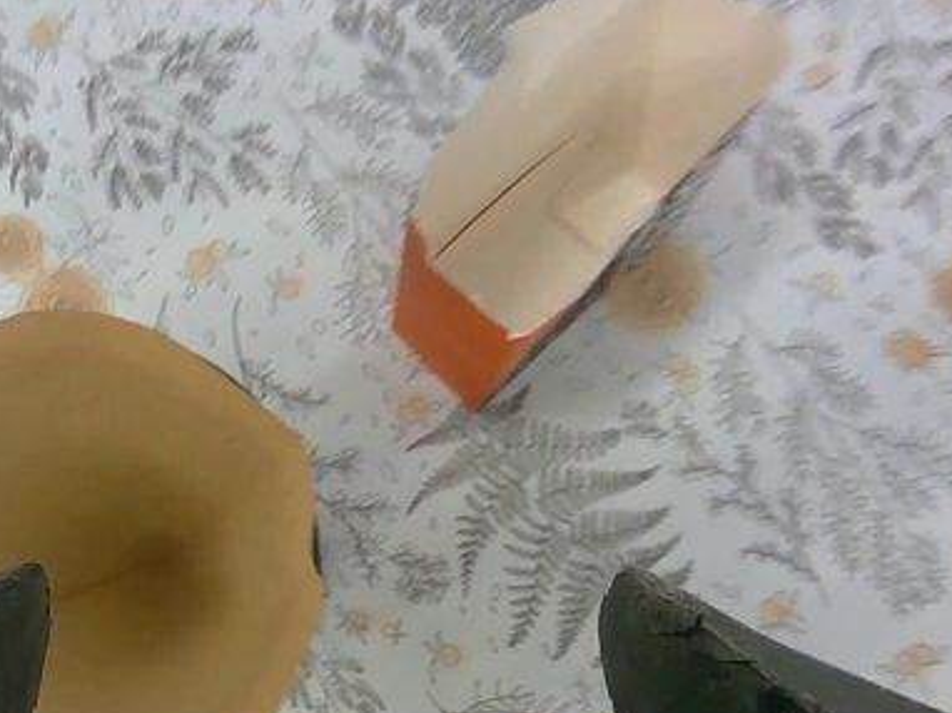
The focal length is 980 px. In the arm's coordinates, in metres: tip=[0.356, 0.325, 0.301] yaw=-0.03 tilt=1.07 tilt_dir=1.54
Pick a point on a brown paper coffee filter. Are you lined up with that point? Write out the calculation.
Brown paper coffee filter: at (71, 445)
Spot straight below the gripper: (321, 607)
Gap right in the picture ≈ -0.058 m
Gap up in the picture ≈ 0.039 m
Picture right, in the arm's axes = (cos(yaw), sin(yaw)) = (cos(-0.03), sin(-0.03)) = (1.000, -0.030)
Picture up, in the arm's axes = (-sin(yaw), cos(yaw)) = (0.030, 1.000)
Move = gap right * picture right + gap up * picture up = -0.058 * (1.000, -0.030) + 0.039 * (0.030, 1.000) = (-0.057, 0.041) m
Goal = tip + move = (0.356, 0.325) + (-0.057, 0.041) = (0.299, 0.366) m
Distance to move = sqrt((-0.057)^2 + 0.041^2) = 0.070 m
Lined up (within 0.02 m)? 0.070 >= 0.02, so no
